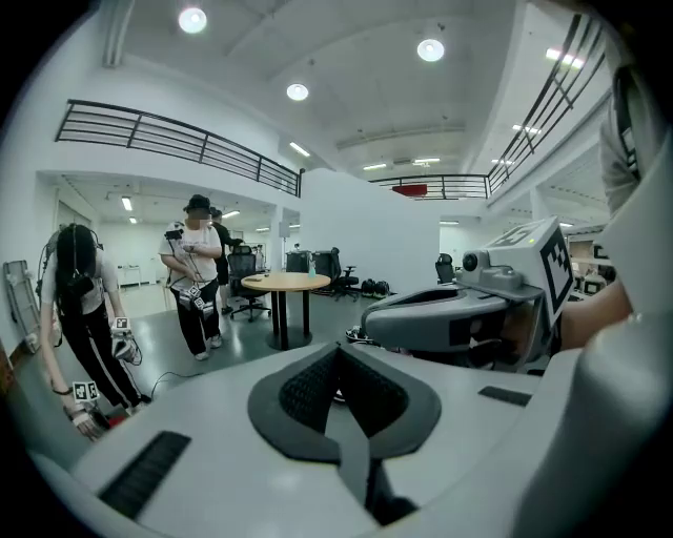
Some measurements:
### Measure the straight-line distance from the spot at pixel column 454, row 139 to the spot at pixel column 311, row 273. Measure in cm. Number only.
817.4

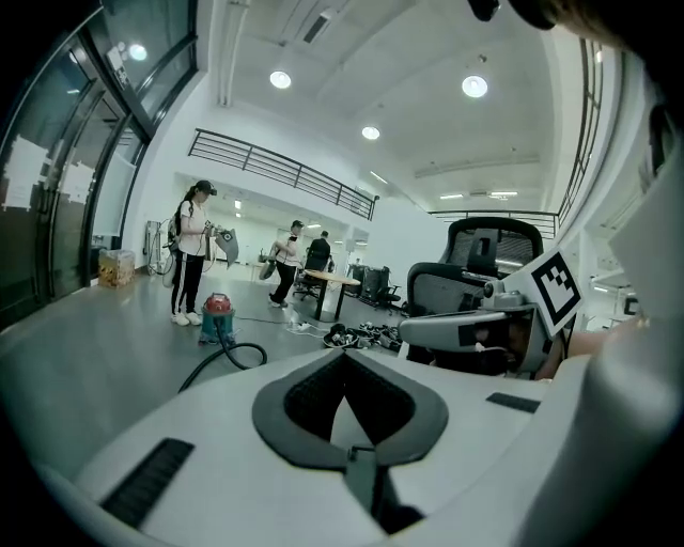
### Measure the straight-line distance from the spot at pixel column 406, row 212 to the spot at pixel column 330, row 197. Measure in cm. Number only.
253.2

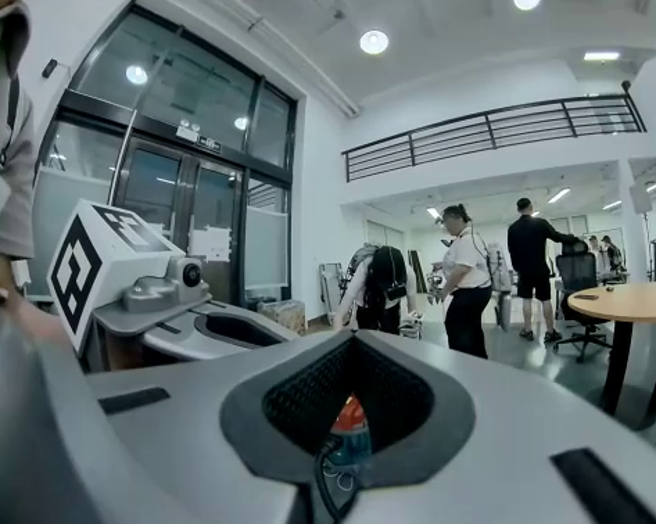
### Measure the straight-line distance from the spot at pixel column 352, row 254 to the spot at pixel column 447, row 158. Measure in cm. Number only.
288.3

